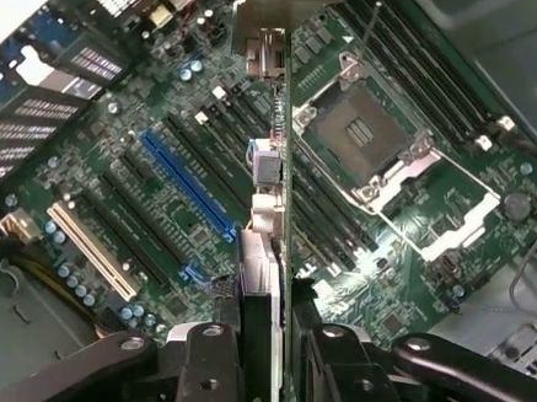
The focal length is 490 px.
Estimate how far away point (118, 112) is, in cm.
34.7
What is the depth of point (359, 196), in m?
0.34
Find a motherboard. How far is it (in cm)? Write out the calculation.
Pixel: (414, 207)
Opposite edges: (122, 320), (438, 31)
Apparent size = √((438 − 122)² + (320 − 31)²) = 428 px
True size ≈ 30.4 cm
Depth = focal length × true size / apparent size = 490 × 30.4 / 428 = 34.8 cm
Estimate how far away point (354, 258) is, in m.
0.34
